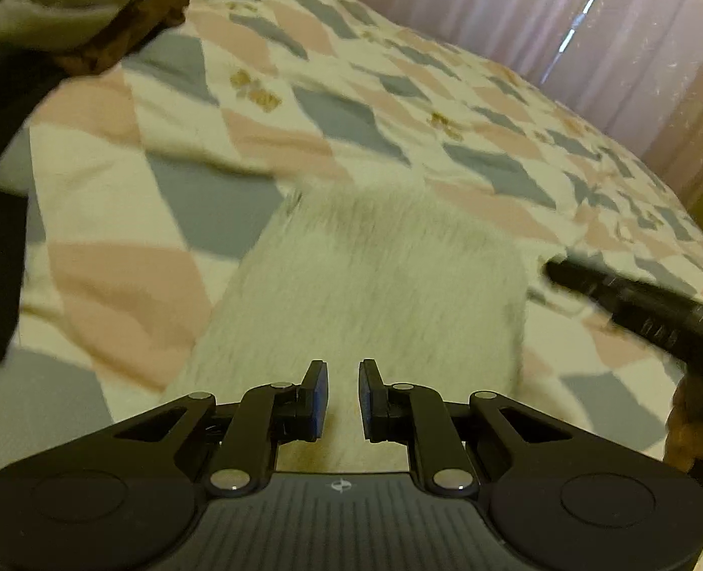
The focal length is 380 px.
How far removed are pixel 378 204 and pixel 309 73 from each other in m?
0.353

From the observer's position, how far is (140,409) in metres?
0.217

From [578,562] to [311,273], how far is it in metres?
0.260

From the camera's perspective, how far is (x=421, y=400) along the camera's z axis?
93 millimetres

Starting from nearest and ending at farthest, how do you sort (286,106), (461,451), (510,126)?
1. (461,451)
2. (286,106)
3. (510,126)

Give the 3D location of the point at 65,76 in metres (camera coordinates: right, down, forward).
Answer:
(-0.328, -0.241, 0.291)

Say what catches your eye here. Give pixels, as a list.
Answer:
- cream fuzzy garment (371, 285)

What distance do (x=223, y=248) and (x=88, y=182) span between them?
0.153 meters

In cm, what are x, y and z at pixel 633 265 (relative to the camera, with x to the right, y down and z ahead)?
(54.0, -3.9, 57.7)

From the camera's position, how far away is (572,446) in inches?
2.51

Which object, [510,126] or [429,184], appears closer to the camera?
[429,184]

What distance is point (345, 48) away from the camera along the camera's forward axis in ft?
2.269

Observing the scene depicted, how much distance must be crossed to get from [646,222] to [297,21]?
974mm

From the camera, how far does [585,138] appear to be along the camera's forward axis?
902mm

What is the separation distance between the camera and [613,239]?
1.967 feet

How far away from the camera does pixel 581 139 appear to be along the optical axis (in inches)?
34.90

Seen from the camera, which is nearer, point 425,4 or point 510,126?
point 510,126

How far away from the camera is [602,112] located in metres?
1.421
